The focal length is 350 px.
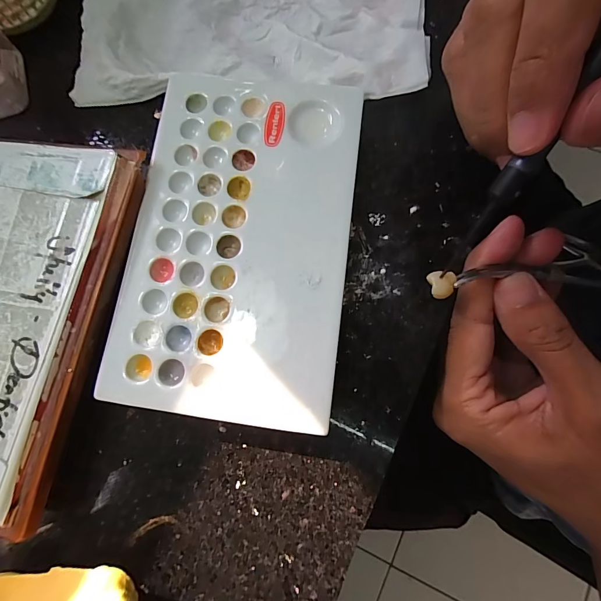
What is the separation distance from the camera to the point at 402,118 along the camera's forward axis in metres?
0.17

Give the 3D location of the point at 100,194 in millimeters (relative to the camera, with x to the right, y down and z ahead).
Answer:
(-81, -43, 141)

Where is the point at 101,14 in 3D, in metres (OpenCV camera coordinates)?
(-0.101, -0.146, 0.177)

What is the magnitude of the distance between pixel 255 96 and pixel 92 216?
0.09 meters

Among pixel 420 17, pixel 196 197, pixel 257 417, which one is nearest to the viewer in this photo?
pixel 257 417

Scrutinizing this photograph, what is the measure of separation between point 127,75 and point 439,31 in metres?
0.16

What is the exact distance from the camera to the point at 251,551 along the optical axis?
133mm

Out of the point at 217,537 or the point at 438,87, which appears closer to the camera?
the point at 217,537

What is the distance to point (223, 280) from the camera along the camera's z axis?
146 mm

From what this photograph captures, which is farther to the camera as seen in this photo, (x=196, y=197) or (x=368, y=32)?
(x=368, y=32)

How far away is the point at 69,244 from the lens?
0.14 meters

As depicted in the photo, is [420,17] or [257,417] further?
[420,17]

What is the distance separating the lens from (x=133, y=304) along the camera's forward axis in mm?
145

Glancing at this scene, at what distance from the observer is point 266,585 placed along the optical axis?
13.0 cm

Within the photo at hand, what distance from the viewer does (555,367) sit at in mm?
127

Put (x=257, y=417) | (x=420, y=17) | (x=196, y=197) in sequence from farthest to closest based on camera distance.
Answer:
(x=420, y=17), (x=196, y=197), (x=257, y=417)

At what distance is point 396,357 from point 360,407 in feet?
0.09

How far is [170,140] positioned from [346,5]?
0.12 meters

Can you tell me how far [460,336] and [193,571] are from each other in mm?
139

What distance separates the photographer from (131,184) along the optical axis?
149 mm

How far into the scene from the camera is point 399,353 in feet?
0.48

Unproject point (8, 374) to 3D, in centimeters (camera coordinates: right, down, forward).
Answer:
(-10.9, 2.8, 13.0)
